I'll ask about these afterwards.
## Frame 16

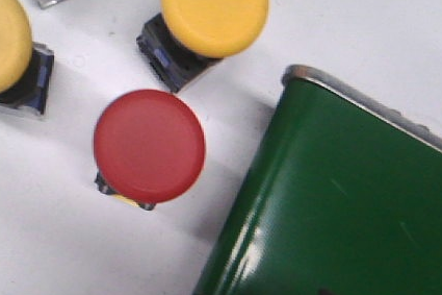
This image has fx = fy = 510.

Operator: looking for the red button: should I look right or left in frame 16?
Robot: Left.
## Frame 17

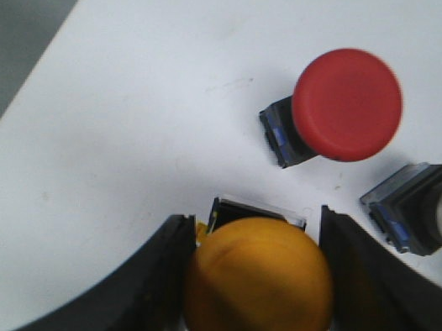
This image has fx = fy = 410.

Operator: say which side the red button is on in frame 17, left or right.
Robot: Right.
